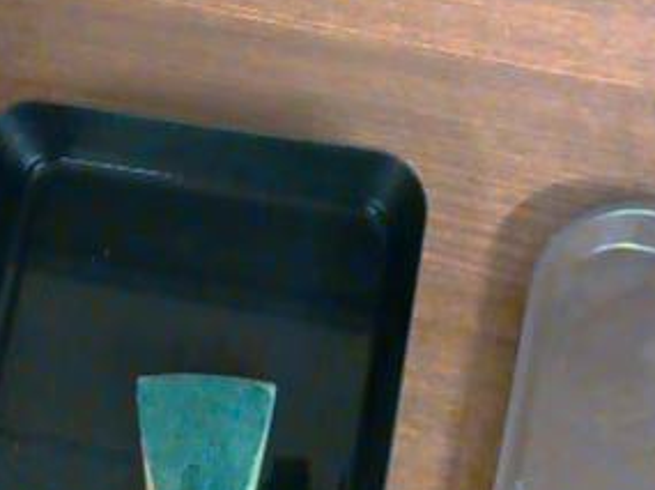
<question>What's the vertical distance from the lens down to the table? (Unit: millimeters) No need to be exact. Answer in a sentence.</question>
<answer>The camera is at 325mm.</answer>
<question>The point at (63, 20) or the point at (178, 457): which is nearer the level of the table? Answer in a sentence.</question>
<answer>It's the point at (63, 20).</answer>
